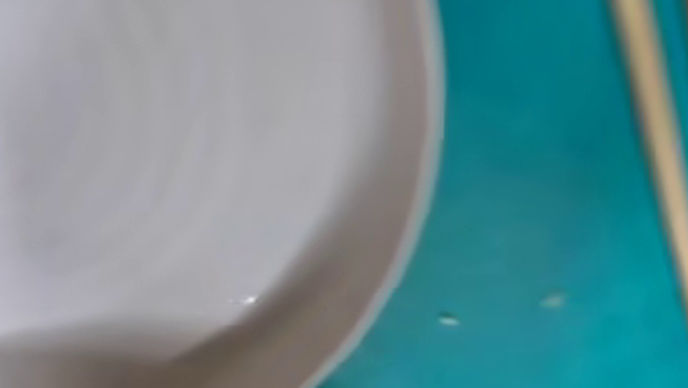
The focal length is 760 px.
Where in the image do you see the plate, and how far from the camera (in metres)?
(43, 94), 0.159 metres

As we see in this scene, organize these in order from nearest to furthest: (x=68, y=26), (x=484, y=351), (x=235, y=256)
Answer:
(x=68, y=26), (x=235, y=256), (x=484, y=351)

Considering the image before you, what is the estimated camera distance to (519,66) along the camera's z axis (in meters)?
0.163

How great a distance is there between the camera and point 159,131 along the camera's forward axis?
163 mm

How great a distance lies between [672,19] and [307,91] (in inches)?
3.24

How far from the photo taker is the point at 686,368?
0.206 metres

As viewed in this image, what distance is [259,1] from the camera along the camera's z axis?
15.2 cm

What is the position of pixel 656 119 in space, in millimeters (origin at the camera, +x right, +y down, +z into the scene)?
(73, -18, 169)

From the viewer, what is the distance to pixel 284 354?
18.4 centimetres

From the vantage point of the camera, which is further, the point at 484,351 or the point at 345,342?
the point at 484,351

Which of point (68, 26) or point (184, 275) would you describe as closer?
point (68, 26)

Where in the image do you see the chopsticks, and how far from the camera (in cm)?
(647, 70), 16.2 cm

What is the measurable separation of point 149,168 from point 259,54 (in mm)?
34

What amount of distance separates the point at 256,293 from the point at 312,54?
59mm

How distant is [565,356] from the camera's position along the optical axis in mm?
201

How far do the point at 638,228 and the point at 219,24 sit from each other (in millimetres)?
111

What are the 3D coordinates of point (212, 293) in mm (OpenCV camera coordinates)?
(-29, 23, 181)

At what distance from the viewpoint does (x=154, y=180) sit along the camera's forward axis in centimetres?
16.8

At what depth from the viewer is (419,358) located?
197 mm
